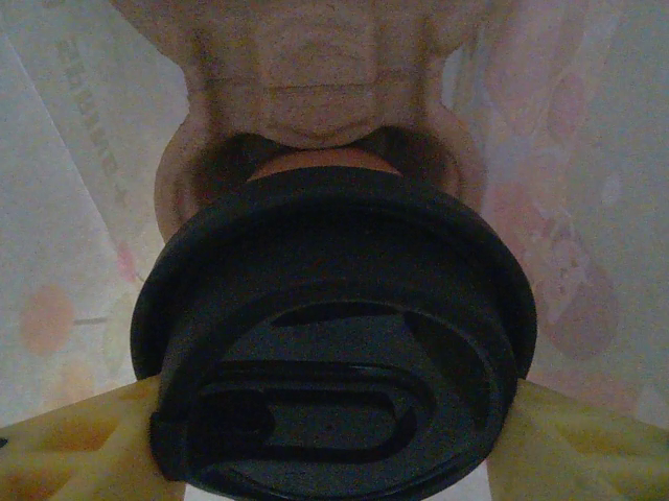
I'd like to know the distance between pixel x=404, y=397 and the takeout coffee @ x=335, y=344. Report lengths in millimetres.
18 millimetres

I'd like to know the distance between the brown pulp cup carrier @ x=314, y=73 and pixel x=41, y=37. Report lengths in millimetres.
99 millimetres

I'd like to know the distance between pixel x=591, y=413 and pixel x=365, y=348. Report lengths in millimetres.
43 millimetres

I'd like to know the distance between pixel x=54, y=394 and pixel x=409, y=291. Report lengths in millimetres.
242 millimetres

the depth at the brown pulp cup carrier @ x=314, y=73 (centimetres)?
10.6 centimetres

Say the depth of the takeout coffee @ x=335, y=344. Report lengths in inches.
2.8 inches

